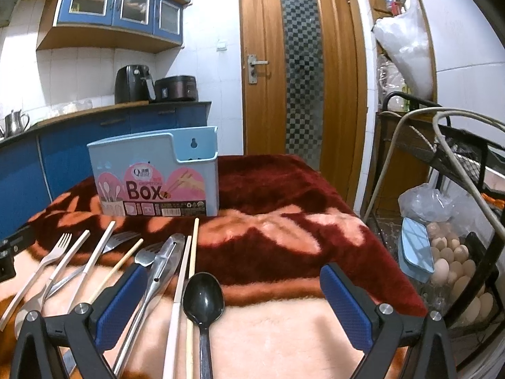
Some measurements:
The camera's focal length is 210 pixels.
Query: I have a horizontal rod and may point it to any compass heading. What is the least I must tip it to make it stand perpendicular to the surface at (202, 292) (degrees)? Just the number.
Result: 70
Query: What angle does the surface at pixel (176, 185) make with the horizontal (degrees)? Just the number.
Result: 89
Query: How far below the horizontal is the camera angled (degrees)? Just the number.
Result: 23
